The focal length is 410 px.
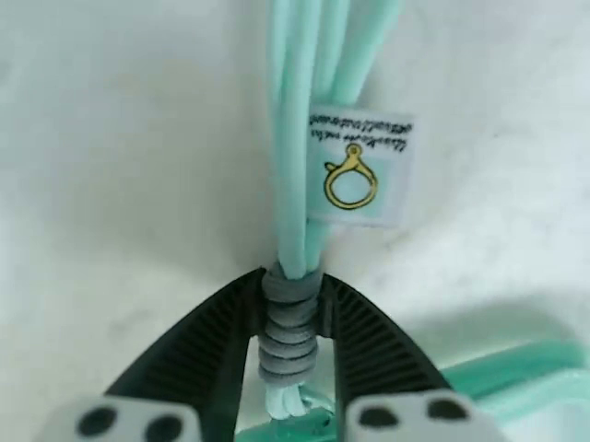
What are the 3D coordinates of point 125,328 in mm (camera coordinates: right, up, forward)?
(-67, -40, 157)

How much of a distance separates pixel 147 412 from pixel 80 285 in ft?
0.302

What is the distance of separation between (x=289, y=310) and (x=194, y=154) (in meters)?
0.058

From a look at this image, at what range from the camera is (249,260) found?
0.487 ft

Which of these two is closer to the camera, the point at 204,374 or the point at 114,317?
the point at 204,374

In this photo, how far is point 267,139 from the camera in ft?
0.436

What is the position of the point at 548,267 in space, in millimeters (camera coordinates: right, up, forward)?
(89, -17, 153)

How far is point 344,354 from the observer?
9.7 centimetres

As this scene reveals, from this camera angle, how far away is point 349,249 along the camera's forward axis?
0.486 ft

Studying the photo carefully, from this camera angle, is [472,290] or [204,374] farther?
[472,290]

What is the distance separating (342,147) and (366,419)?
74 millimetres

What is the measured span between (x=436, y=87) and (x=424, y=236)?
5.0 centimetres

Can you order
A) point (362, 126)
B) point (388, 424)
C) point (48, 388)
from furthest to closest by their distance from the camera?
point (48, 388) → point (362, 126) → point (388, 424)

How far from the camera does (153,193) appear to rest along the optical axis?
138mm

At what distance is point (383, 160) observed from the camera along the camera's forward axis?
0.126m

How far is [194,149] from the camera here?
133mm

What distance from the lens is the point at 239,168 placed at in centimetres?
13.6

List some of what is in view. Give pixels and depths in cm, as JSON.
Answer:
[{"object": "white tag", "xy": [357, 165], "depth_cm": 12.6}]
